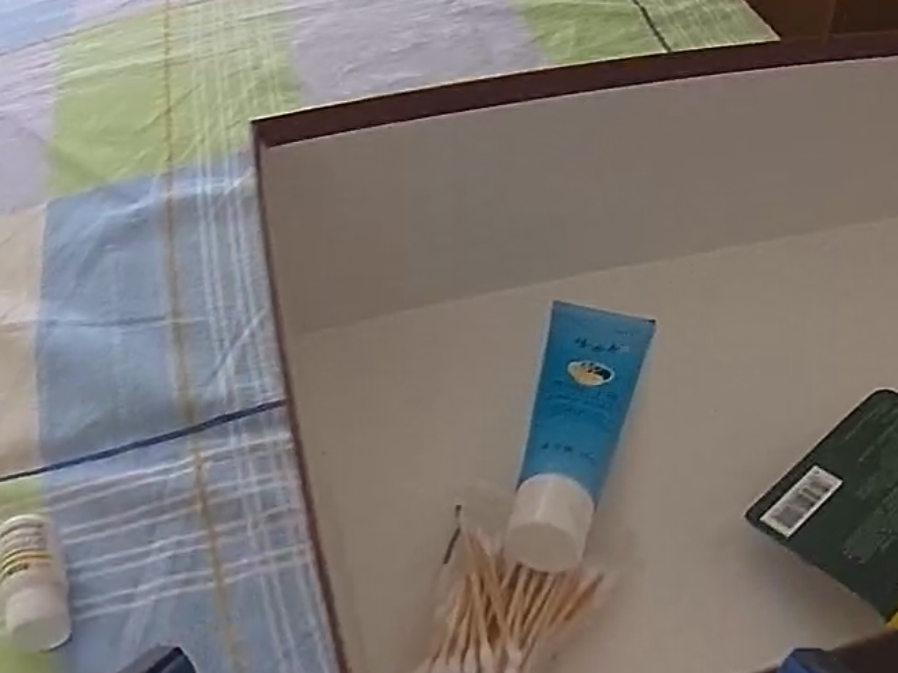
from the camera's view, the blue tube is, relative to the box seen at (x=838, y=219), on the left.
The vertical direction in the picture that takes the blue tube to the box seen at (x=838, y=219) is up.
